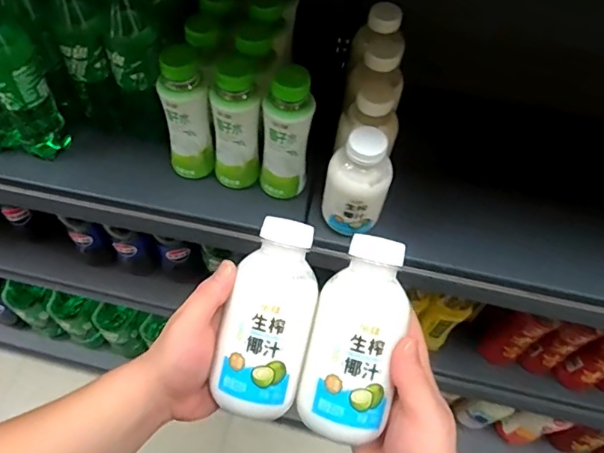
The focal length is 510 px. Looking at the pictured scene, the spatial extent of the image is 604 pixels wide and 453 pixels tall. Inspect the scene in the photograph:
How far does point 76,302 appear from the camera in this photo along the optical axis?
120.7 cm

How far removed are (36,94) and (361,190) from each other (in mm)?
388

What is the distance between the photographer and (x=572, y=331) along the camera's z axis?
833mm

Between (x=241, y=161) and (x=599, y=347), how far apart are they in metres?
0.64

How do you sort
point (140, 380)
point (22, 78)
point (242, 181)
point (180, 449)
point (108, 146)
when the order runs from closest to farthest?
point (140, 380), point (22, 78), point (242, 181), point (108, 146), point (180, 449)

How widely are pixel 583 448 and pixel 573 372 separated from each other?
45.1cm

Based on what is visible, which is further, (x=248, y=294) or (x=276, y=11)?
(x=276, y=11)

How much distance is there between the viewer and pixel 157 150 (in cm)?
71.7

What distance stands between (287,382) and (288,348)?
25 millimetres

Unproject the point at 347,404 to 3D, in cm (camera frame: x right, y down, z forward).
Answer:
(3.0, 12.2, 36.4)

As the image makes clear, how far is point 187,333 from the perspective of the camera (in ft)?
1.23

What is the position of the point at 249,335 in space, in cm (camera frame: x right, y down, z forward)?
(-3.9, 7.7, 36.9)

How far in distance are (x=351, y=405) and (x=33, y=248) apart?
2.947 feet

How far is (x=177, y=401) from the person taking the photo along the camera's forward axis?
38.8 centimetres

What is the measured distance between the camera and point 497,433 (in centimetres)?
130.6

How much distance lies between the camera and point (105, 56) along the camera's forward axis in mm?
575

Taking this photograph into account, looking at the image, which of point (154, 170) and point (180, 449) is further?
point (180, 449)

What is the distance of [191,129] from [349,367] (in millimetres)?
341

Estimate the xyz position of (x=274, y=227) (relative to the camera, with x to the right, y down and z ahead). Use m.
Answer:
(-0.023, 0.001, 0.397)

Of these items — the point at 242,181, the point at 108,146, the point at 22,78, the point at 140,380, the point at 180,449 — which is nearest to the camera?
the point at 140,380

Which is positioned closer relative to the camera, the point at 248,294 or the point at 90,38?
the point at 248,294

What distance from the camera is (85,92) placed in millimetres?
656

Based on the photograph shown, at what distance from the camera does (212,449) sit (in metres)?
1.31
